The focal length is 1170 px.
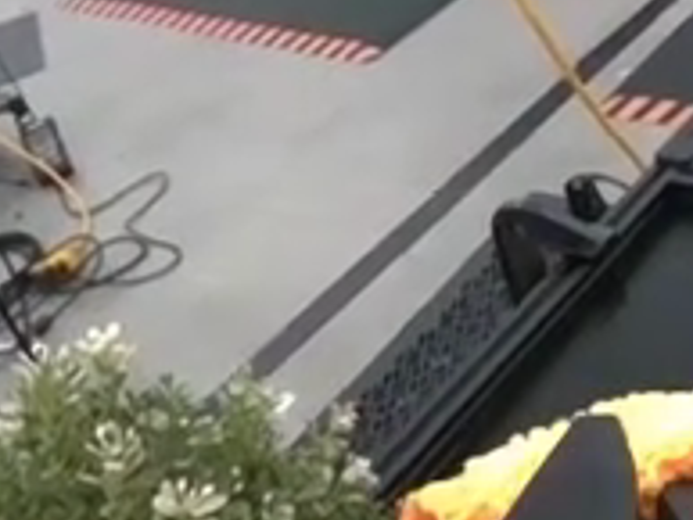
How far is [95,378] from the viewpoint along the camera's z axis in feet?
1.254

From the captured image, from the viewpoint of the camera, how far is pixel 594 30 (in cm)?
277.2

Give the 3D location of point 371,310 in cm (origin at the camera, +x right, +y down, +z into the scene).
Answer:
(5.4, 9.3, 216.2)

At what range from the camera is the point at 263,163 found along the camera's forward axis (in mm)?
2724

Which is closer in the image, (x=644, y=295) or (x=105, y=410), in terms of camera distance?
(x=105, y=410)

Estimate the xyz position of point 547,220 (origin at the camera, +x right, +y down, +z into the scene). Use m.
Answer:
(0.118, -0.023, 0.670)

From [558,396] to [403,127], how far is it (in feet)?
6.889

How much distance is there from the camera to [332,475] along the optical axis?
393 mm

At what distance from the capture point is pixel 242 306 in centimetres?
230.4

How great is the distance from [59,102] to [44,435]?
122.22 inches

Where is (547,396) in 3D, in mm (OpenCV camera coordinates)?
(107, 72, 605)

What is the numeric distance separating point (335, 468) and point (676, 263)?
32.9 cm

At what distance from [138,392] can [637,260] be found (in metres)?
0.372

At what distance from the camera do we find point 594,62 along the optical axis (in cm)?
264.4

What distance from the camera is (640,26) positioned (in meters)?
2.721

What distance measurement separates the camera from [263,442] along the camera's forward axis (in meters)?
0.389

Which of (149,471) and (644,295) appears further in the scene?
(644,295)

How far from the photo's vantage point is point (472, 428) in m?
0.601

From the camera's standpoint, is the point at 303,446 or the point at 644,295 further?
the point at 644,295

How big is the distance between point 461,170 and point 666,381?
1889 millimetres

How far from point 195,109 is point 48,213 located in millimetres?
469
